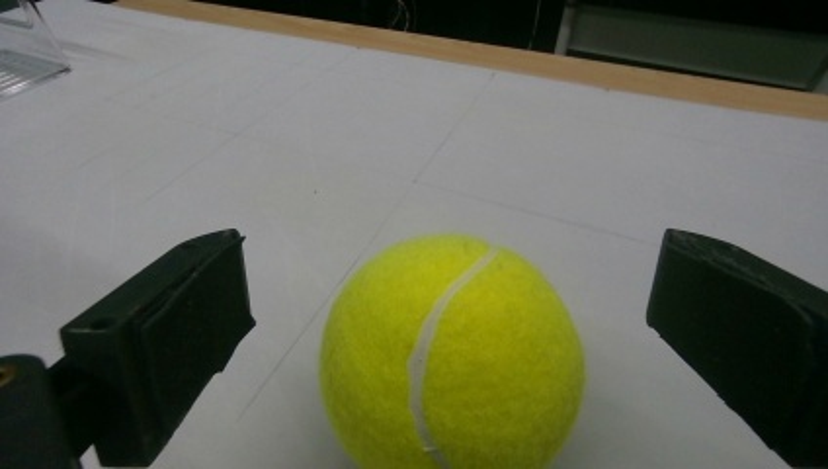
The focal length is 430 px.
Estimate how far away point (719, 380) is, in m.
0.078
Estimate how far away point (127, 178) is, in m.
0.227
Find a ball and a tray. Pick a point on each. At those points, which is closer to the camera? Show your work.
Ball: at (454, 356), depth ≈ 8.1 cm
Tray: at (24, 49), depth ≈ 30.0 cm
Depths: 8.1 < 30.0
Closer: ball
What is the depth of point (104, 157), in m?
0.242
